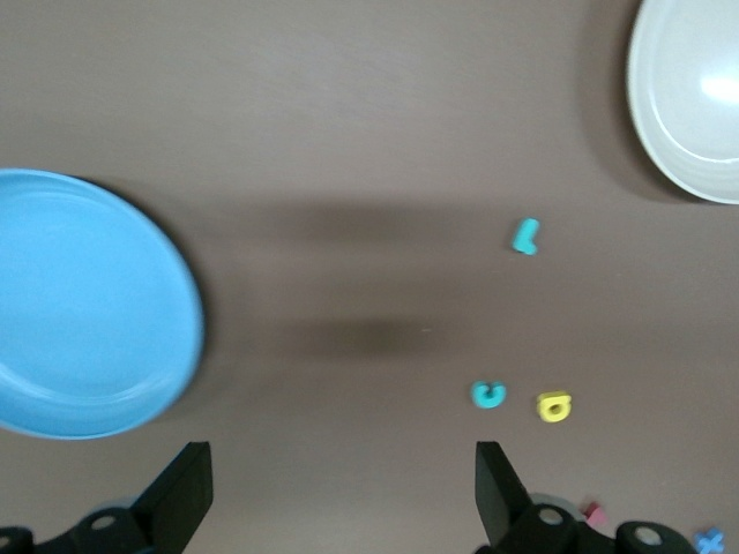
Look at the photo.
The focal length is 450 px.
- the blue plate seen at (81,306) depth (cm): 32.3
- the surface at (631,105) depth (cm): 30.0
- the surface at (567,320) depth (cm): 36.4
